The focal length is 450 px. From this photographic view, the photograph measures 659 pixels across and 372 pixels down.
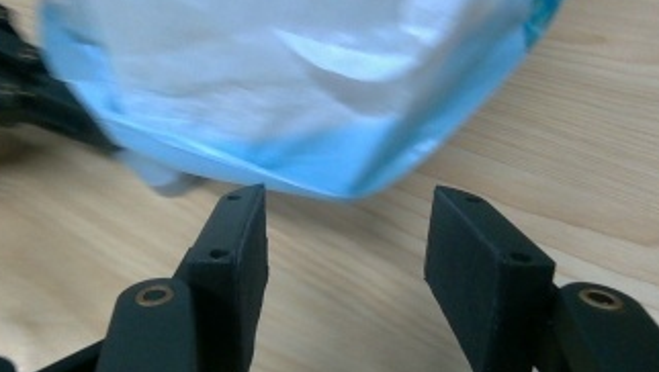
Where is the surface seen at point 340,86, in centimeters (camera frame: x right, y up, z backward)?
(0.2, 2.3, -10.3)

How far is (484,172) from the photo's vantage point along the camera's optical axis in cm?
18.6

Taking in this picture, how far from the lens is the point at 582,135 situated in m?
0.192

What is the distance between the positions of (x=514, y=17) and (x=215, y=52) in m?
0.070

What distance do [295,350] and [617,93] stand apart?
0.177 metres

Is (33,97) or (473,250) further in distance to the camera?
(33,97)

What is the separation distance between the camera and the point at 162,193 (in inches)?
7.53

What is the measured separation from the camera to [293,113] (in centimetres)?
11.2

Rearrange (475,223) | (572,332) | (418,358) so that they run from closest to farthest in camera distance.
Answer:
1. (572,332)
2. (475,223)
3. (418,358)

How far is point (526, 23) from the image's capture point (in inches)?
4.46

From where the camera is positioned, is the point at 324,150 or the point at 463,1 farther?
the point at 324,150

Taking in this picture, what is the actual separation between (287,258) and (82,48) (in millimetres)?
119

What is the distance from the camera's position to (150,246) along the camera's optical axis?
179 mm

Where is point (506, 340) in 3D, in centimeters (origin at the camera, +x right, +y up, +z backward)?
(3.0, -2.6, -7.7)

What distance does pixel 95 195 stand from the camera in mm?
198

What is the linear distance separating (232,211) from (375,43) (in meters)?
0.047

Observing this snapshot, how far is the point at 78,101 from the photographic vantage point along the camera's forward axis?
176 mm

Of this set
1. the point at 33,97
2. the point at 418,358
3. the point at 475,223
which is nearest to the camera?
the point at 475,223

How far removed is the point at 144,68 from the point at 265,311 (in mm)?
91

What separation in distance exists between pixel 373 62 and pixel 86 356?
3.06 inches

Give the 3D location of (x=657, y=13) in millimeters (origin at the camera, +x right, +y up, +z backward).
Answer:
(163, 86, -233)

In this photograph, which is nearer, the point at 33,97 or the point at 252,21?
the point at 252,21

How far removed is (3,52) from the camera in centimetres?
16.8
